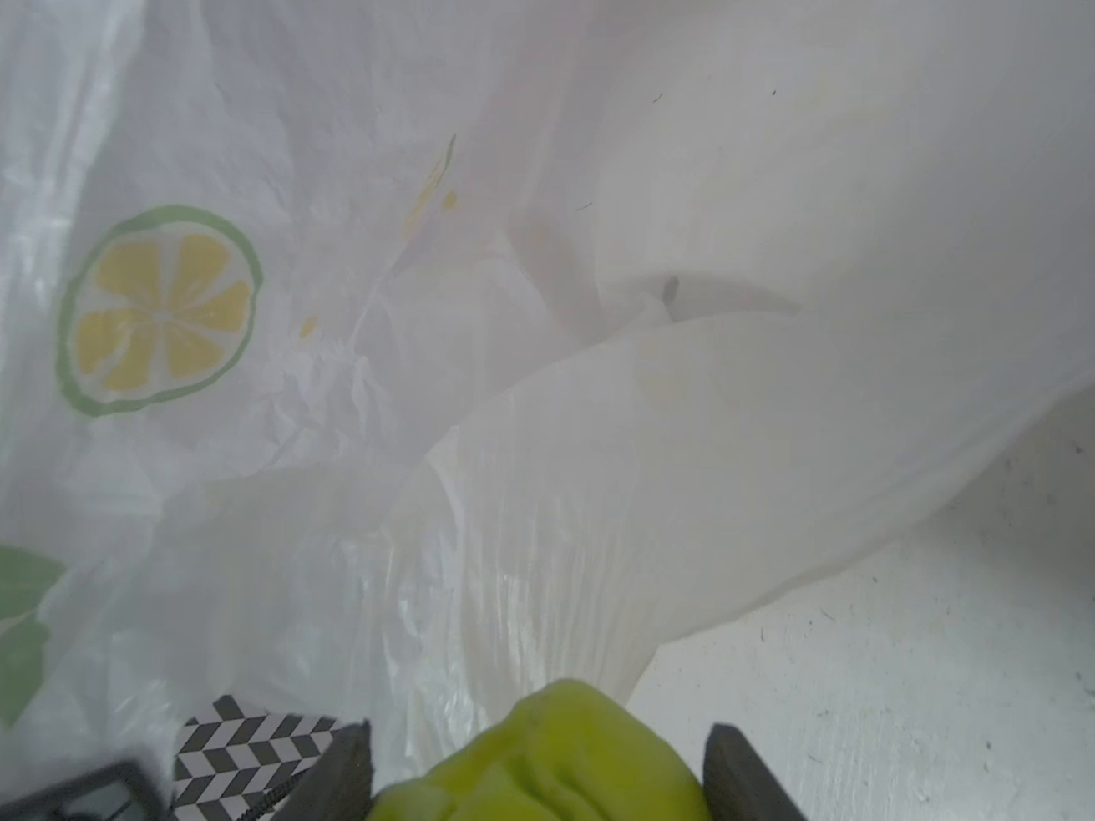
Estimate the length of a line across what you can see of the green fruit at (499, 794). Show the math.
Real size ~ 4.7 cm
Edge pixels: (379, 794), (702, 794)
Size in the image = 702 - 379 = 323 px
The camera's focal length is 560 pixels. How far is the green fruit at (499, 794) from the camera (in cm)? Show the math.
Distance = focal length * real size / size in the image = 560 * 4.7 / 323 = 8.1 cm
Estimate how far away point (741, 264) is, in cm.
22.9
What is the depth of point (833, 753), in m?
0.185
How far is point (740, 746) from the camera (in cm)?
8.4
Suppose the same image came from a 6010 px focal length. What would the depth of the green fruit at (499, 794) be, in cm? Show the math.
Distance = focal length * real size / size in the image = 6010 * 4.7 / 323 = 87.5 cm
